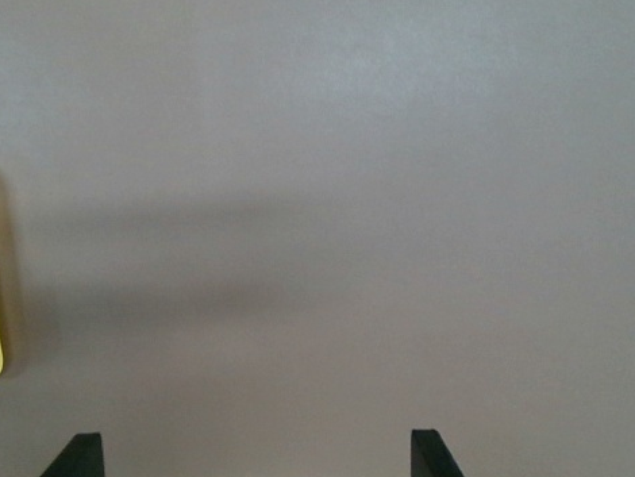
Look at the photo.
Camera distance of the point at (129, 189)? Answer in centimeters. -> around 57 centimeters
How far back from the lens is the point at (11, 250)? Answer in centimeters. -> around 59 centimeters
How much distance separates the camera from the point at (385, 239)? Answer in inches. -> around 23 inches
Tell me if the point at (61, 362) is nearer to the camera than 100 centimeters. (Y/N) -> Y
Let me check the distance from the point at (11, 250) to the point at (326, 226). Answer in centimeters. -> around 37 centimeters
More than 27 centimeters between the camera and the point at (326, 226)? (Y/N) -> Y
